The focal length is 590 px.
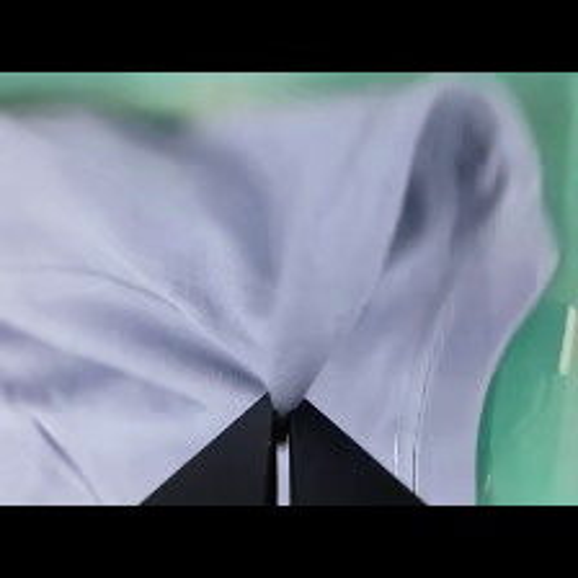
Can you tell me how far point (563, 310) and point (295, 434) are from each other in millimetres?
116

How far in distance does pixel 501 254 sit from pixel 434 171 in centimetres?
3.7

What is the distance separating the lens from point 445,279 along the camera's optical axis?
214 millimetres

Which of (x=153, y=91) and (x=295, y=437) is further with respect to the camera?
(x=153, y=91)

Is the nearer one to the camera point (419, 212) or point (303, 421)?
point (303, 421)

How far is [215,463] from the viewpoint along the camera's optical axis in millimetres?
120

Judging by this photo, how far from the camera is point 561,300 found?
202mm

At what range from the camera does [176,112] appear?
0.22 metres

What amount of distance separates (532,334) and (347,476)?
12.5cm

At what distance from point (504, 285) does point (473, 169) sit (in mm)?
42

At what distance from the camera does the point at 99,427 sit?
266 millimetres

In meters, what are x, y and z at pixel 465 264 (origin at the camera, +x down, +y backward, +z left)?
(-0.020, -0.210, -0.076)

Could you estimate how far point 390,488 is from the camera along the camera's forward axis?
0.11 meters

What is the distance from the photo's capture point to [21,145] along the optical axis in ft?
0.78

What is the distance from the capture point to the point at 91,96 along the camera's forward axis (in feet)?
0.75

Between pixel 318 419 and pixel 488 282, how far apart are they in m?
0.10

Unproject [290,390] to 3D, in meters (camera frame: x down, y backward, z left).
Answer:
(0.029, -0.241, -0.016)

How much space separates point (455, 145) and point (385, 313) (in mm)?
64

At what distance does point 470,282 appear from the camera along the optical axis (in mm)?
211

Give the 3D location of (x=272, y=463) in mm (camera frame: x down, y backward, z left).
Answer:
(30, -123, -4)
